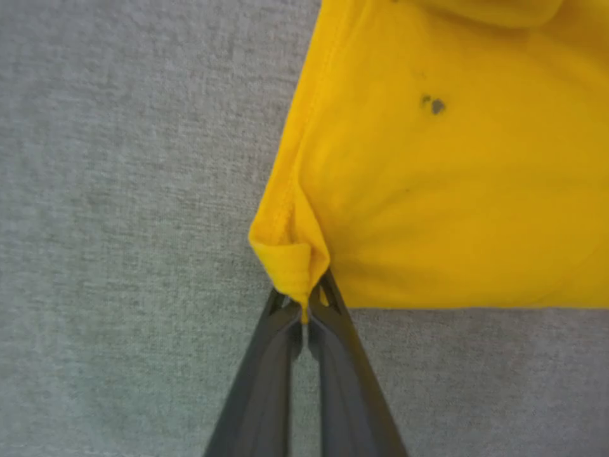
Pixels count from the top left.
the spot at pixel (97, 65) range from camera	9cm
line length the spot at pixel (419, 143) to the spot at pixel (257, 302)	7cm
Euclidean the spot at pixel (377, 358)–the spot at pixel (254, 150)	8cm
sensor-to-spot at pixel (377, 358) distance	10cm
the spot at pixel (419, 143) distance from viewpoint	9cm
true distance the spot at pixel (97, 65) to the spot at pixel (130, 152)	3cm
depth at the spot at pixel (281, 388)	6cm
